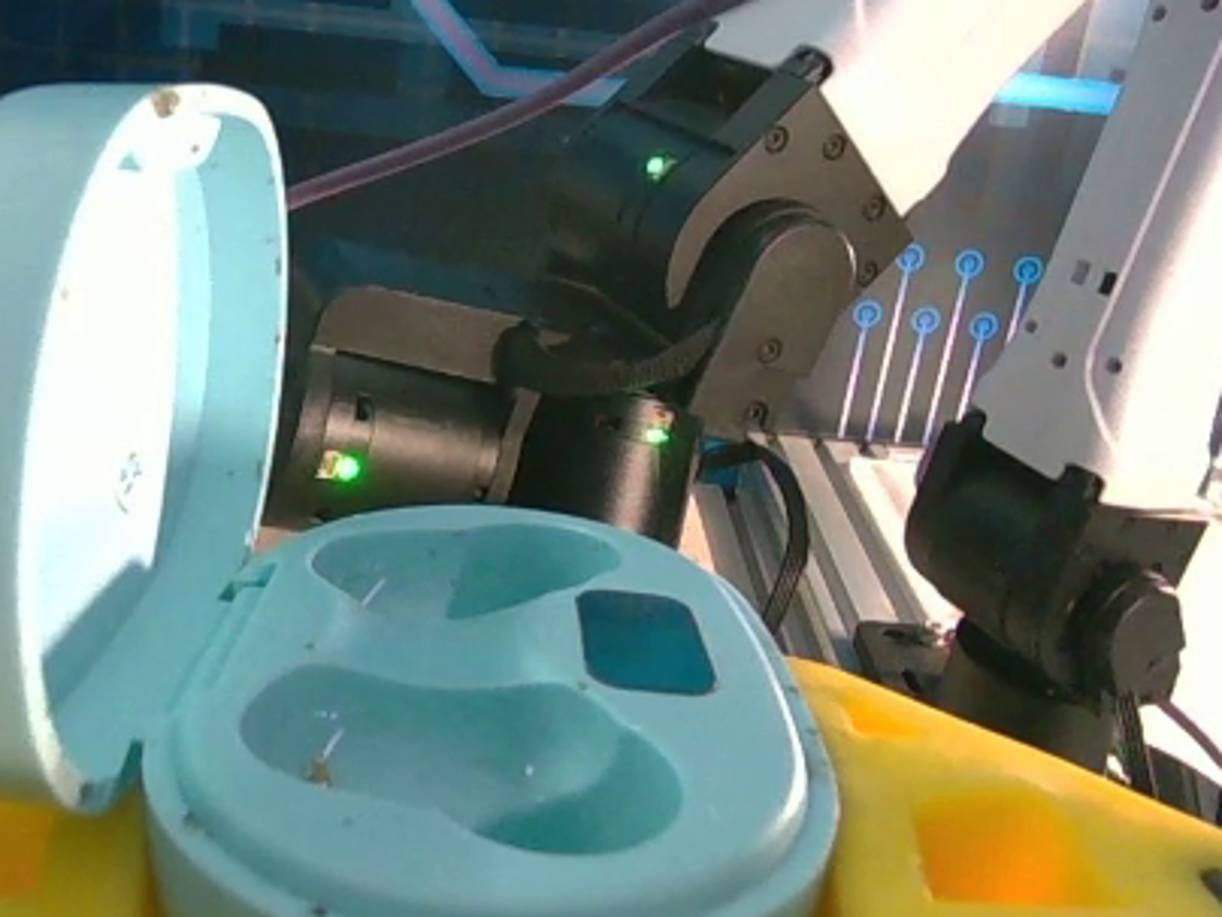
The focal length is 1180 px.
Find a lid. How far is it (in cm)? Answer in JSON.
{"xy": [98, 437], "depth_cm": 8.8}
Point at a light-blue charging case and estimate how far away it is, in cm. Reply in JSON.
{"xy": [482, 764], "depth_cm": 7.6}
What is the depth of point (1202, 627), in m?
0.594
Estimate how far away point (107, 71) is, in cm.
70.1
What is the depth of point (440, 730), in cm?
7.7
